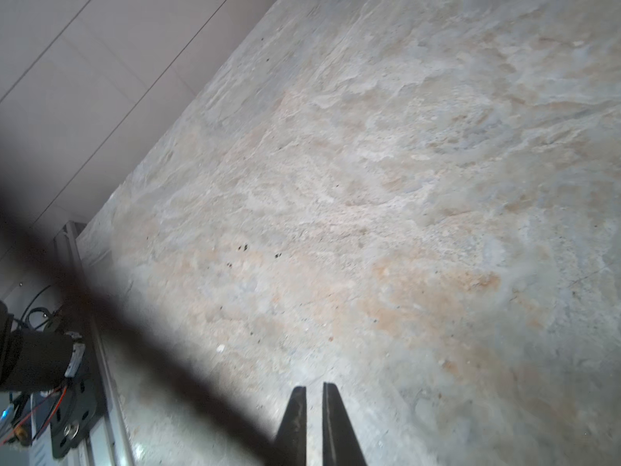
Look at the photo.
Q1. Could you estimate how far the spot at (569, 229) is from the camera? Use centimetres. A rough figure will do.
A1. Approximately 18 cm.

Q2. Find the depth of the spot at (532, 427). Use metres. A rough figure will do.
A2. Approximately 0.14 m.

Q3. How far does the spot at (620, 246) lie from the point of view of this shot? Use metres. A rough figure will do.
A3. Approximately 0.16 m.

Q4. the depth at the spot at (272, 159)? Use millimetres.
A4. Approximately 347 mm.

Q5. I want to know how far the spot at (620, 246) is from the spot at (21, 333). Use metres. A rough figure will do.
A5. Approximately 0.55 m.

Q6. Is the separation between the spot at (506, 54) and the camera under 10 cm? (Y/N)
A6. N.

